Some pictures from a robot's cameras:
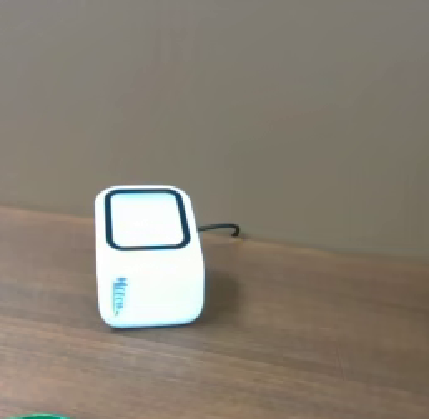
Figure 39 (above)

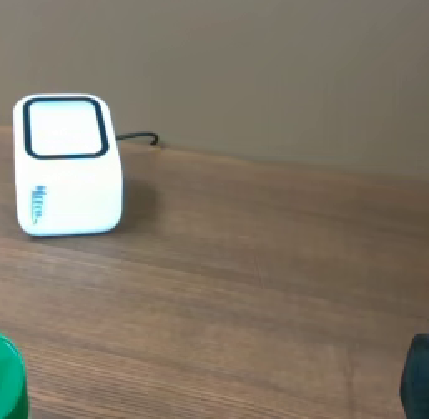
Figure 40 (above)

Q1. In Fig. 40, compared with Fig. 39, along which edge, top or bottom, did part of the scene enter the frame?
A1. bottom

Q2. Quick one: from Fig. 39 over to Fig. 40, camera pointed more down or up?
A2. down

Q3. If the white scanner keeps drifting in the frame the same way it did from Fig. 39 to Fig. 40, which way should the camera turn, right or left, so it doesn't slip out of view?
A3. left

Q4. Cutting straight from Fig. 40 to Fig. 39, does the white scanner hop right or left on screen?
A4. right

